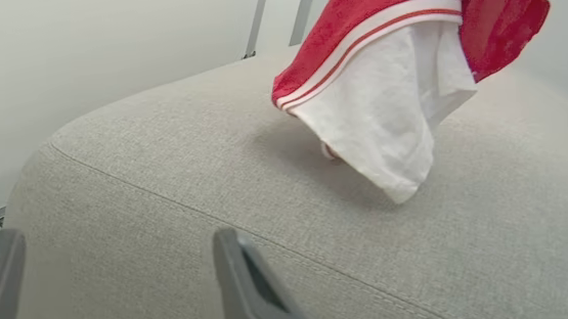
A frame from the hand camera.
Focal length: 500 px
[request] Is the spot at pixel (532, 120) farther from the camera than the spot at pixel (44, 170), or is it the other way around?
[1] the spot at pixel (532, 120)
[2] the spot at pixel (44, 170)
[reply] 1
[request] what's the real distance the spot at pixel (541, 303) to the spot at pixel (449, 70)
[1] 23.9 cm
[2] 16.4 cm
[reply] 2
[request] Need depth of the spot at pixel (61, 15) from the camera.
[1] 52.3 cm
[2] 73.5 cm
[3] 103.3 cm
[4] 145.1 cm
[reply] 2
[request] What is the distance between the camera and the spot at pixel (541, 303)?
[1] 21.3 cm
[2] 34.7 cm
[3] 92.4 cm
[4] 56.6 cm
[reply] 2
